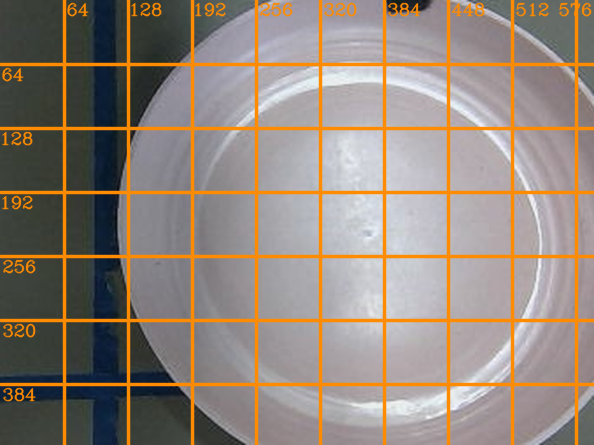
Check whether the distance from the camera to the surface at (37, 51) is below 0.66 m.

Yes.

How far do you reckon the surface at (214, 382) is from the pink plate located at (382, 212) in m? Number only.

0.101

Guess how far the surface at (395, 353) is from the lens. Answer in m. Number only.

0.327

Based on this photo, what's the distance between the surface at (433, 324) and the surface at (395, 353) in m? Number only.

0.020

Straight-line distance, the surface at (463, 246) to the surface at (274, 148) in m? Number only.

0.088

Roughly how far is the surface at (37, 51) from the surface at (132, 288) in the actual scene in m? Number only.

0.117

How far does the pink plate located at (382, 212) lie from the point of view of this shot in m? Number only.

0.345

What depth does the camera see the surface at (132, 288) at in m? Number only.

0.316

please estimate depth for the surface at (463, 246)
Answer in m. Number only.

0.345

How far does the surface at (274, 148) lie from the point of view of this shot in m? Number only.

0.349

